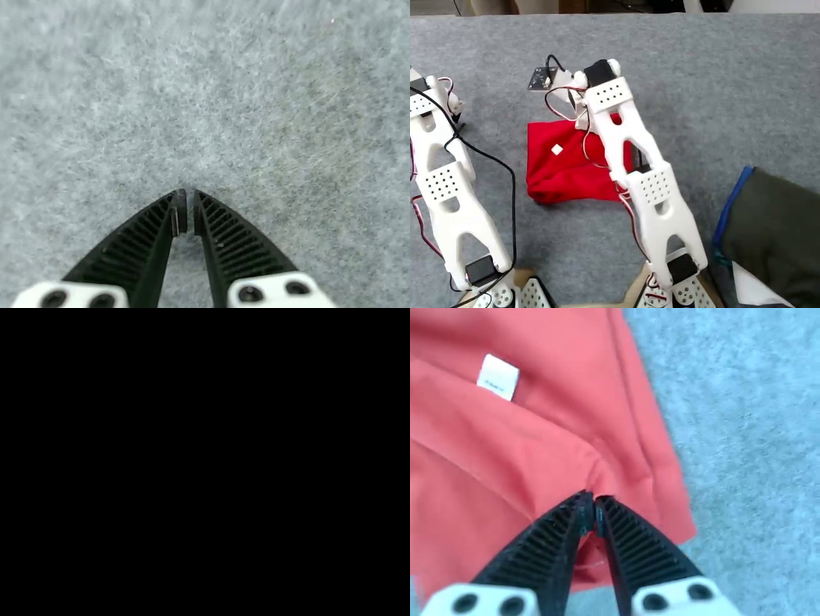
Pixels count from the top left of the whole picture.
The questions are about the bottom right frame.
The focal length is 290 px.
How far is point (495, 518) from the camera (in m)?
0.147
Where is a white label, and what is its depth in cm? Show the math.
Pixel: (497, 376)
Edge pixels: (491, 391), (506, 361)
Size in the image = sqrt((506 - 491)^2 + (391 - 361)^2) = 34 px
Real size ≈ 1.6 cm
Distance = focal length * real size / size in the image = 290 * 1.6 / 34 = 13.6 cm
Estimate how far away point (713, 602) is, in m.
0.073
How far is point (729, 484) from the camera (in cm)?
17.8
